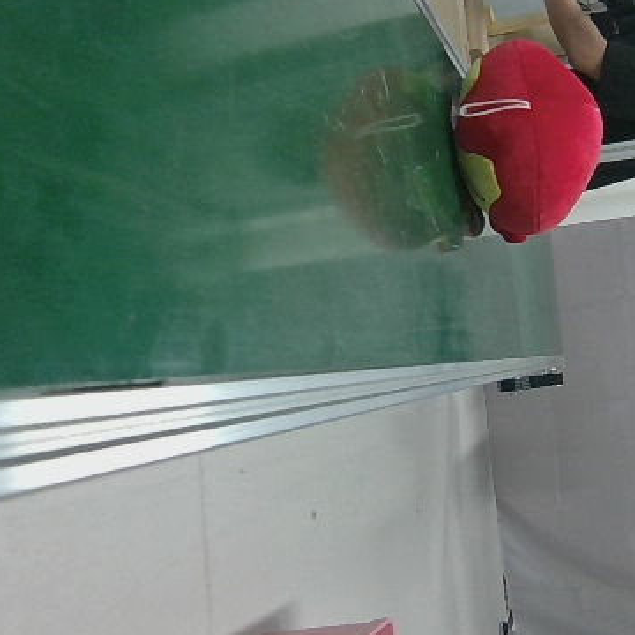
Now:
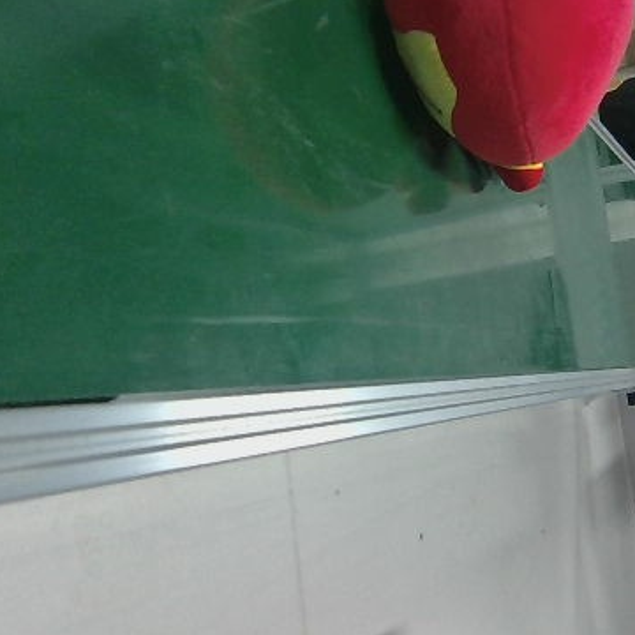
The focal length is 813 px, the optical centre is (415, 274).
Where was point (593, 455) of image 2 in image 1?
[461, 438]
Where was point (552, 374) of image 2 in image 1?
[465, 365]
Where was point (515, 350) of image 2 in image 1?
[441, 341]
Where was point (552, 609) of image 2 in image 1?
[423, 583]
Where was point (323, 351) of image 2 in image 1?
[313, 343]
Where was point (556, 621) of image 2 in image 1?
[425, 595]
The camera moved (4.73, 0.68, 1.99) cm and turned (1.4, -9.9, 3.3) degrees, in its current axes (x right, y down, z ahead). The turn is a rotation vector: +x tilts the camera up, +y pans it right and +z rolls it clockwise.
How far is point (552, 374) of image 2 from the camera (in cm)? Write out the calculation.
Same point in image 1: (465, 365)
Lens distortion: small
Corrected for the turn = (465, 365) rotated by (-1.4, 9.9, -3.3) degrees = (615, 381)
Disparity in x = 615 − 552 = 63 px
Pixels from centre = 615 − 415 = 200 px
Depth = (focal length × move right − pixels from centre × move ahead) ÷ disparity = (813 × 4.73 − 200 × 1.99) ÷ 63 = (3845.49 − 398) ÷ 63 = 3447.49 ÷ 63 = 54.7 cm
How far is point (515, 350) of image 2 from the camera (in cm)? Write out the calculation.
Same point in image 1: (441, 341)
Lens distortion: small
Corrected for the turn = (441, 341) rotated by (-1.4, 9.9, -3.3) degrees = (589, 357)
Disparity in x = 589 − 515 = 74 px
Pixels from centre = 589 − 415 = 174 px
Depth = (focal length × move right − pixels from centre × move ahead) ÷ disparity = (813 × 4.73 − 174 × 1.99) ÷ 74 = (3845.49 − 346.26) ÷ 74 = 3499.23 ÷ 74 = 47.3 cm
